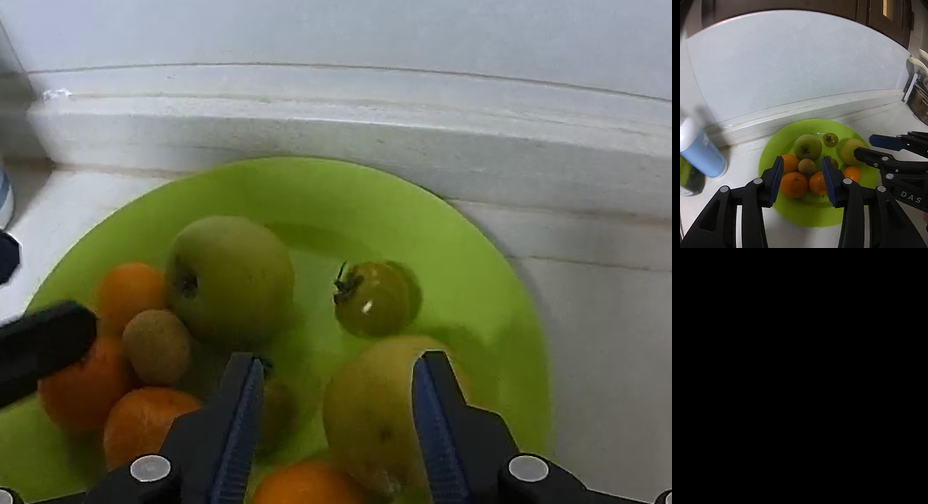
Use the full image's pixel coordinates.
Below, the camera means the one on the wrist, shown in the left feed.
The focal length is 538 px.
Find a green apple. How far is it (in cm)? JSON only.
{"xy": [229, 277], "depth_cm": 18.4}
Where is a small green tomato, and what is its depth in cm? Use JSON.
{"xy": [372, 299], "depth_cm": 19.4}
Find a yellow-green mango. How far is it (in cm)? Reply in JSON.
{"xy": [372, 420], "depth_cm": 14.2}
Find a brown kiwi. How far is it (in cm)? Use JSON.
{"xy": [158, 344], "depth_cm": 17.7}
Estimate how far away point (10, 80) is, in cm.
28.2
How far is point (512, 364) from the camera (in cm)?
18.1
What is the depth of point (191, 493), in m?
0.073
